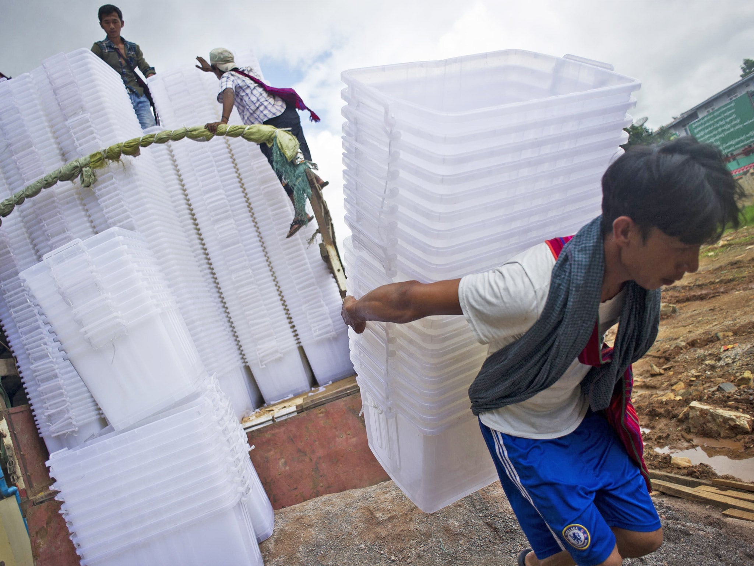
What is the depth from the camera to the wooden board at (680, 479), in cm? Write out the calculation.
Opposite edges: (648, 473), (711, 485)
True size across the line of sight ≈ 30.3 cm
Apparent size = sqrt((711 - 648)^2 + (485 - 473)^2) = 64 px
Focal length ≈ 460 px
Depth = focal length * true size / apparent size = 460 * 30.3 / 64 = 217.8 cm
